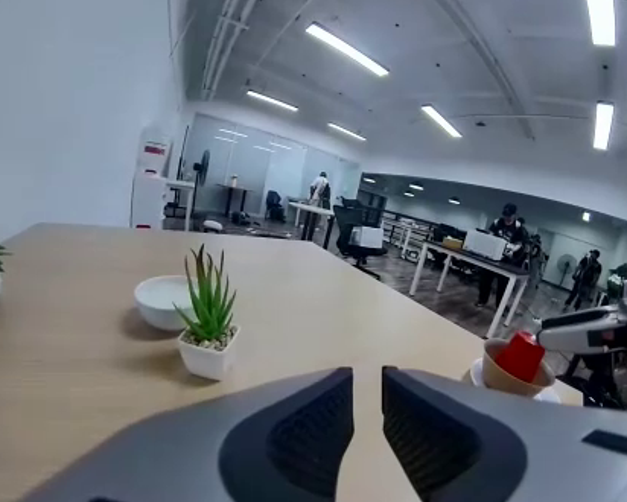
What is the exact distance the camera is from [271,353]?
0.285 m

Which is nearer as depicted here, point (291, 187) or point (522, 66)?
point (522, 66)

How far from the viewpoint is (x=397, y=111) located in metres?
4.885

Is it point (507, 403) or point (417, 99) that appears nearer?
point (507, 403)

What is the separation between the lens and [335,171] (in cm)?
597.4

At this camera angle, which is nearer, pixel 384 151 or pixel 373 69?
pixel 373 69

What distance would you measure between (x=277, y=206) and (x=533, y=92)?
5565 millimetres

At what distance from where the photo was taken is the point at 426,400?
64 mm

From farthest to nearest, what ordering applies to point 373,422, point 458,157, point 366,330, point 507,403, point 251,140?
point 251,140 → point 458,157 → point 366,330 → point 373,422 → point 507,403

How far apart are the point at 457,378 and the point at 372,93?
5.794 metres

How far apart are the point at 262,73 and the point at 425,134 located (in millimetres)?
4113

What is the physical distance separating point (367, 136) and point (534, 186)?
15.414ft

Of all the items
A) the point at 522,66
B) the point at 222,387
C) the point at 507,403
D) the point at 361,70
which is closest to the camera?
the point at 507,403

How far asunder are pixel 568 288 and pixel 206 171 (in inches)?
317.72

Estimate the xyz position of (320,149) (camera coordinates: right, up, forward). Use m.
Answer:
(0.110, 2.649, 5.791)

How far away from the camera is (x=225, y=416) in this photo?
0.070 metres

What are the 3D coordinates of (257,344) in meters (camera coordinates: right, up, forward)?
(-0.077, -0.123, 0.297)

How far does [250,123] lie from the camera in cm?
511.2

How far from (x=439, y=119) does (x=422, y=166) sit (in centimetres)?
183.5

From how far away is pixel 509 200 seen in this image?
3.824 m

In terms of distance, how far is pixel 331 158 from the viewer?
5.906m

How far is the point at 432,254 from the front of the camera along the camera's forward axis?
465.5cm

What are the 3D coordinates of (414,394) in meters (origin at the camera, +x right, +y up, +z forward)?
(0.035, -0.054, 0.071)
